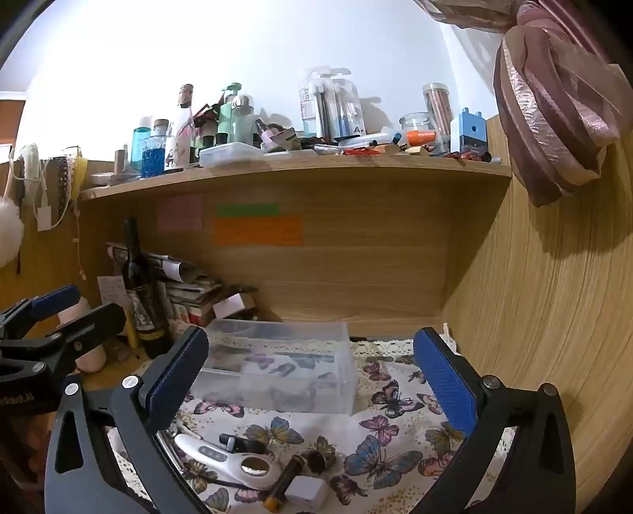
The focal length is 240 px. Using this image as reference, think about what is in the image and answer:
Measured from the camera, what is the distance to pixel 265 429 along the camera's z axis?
274mm

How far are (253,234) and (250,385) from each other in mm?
319

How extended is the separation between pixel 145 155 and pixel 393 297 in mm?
562

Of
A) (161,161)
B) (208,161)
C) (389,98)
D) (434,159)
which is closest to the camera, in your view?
(434,159)

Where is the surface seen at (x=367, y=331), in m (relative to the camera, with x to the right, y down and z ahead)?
(0.131, 0.157, 0.534)

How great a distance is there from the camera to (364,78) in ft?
1.366

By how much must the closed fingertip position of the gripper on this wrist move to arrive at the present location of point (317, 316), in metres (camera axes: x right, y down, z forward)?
(0.014, 0.084, 0.414)

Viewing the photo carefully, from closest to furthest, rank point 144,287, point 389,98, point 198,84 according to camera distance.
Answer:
point 144,287 → point 389,98 → point 198,84

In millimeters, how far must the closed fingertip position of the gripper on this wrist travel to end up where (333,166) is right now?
197

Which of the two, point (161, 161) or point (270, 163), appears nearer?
point (270, 163)

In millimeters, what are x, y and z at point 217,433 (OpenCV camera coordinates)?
(-128, 234, 257)

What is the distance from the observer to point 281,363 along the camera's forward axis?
1.396 ft

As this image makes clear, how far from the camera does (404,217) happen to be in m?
0.464

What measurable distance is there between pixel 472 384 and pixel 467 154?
0.291 meters

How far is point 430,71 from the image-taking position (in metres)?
0.384

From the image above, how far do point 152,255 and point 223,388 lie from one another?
29.8 cm

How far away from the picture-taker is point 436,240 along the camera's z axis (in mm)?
464

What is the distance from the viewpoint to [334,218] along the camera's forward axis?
486mm

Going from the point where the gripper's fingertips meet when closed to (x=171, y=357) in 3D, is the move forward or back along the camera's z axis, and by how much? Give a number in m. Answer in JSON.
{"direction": "back", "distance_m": 0.052}

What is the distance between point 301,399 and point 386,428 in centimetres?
12.7

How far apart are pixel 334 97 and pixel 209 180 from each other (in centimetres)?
28.5

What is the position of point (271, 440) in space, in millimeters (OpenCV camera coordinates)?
(-51, 234, 256)

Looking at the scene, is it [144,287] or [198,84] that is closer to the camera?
[144,287]

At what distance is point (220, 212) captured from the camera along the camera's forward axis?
51.4 cm

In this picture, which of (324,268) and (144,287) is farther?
(324,268)

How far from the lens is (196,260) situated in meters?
0.550

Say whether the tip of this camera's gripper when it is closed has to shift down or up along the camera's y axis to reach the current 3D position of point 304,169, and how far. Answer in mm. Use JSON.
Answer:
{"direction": "up", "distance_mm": 143}
